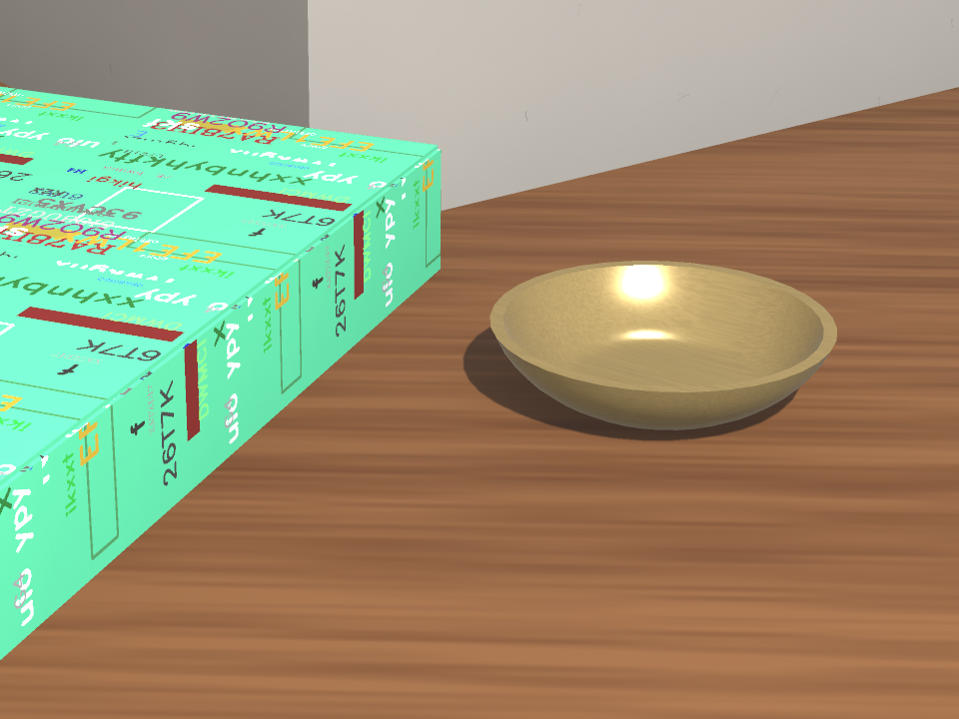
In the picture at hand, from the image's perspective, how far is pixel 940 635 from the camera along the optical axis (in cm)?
45.2

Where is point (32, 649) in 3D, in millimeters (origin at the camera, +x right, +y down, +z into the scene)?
(-82, 53, 442)

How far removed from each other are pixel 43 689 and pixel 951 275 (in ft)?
0.95

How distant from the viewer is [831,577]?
472mm

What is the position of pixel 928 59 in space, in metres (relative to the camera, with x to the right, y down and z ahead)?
(0.143, -0.095, 0.768)

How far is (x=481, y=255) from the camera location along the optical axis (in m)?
0.63

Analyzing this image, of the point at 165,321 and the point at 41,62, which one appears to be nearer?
the point at 165,321

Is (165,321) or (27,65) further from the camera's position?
(27,65)

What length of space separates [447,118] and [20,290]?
0.569 feet

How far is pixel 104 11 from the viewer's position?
0.70 m

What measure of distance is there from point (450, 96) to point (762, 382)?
0.570ft

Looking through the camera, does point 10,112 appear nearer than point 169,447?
No

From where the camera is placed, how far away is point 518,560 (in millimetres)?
477

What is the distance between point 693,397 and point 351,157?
5.24 inches

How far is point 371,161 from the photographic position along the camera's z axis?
0.60 meters

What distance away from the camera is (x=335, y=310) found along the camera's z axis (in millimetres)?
562

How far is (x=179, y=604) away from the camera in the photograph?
459mm
